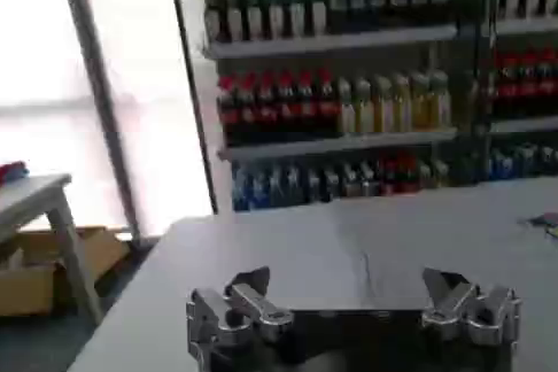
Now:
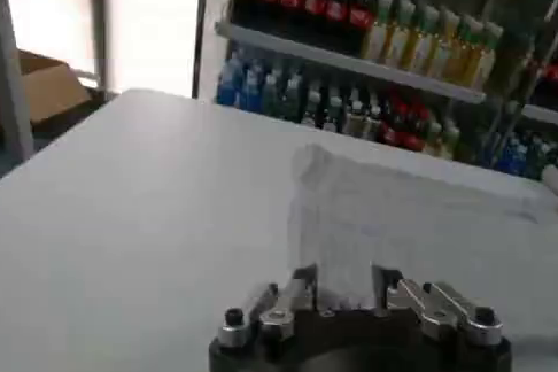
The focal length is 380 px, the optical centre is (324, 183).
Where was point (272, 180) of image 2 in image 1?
[290, 249]
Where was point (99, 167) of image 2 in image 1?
[172, 277]
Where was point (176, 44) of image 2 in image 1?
[188, 179]
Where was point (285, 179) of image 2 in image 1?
[298, 246]
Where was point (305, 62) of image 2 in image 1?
[298, 157]
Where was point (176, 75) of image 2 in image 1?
[195, 204]
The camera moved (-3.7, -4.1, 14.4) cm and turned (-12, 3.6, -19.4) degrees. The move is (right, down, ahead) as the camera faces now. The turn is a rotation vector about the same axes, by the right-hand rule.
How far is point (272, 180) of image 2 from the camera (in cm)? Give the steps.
Same point in image 1: (290, 249)
Lens distortion: small
Without the rotation = (290, 249) rotated by (12, -3.6, 19.4) degrees = (260, 151)
Shift in y = 151 - 180 = -29 px
Pixels from centre = 151 - 183 = -32 px
Depth = (focal length × move down - pixels from centre × move ahead) / shift = (380 × (-4.1) - (-32) × 14.4) / (-29) = (-1558 - (-460.8)) / (-29) = -1097.2 / (-29) = 37.8 cm
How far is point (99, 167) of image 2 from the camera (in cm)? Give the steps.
Same point in image 1: (172, 277)
Lens distortion: small
Without the rotation = (172, 277) rotated by (12, -3.6, 19.4) degrees = (137, 138)
Shift in x = 137 - 99 = 38 px
Pixels from centre = 137 - 324 = -187 px
Depth = (focal length × move right - pixels from centre × move ahead) / shift = (380 × (-3.7) - (-187) × 14.4) / 38 = (-1406 - (-2692.8)) / 38 = 1286.8 / 38 = 33.9 cm
